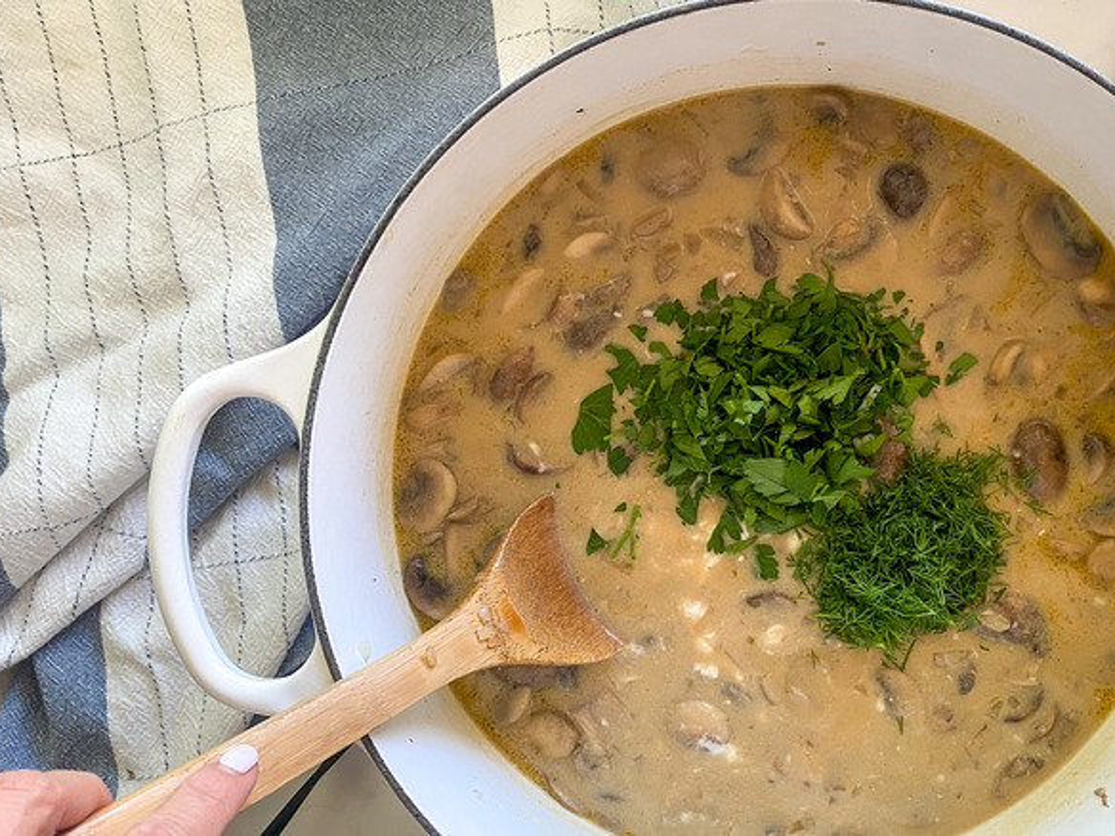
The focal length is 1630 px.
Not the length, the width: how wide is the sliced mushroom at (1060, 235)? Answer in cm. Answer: 2 cm
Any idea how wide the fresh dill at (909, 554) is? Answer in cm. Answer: 4 cm
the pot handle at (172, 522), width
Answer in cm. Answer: 5 cm
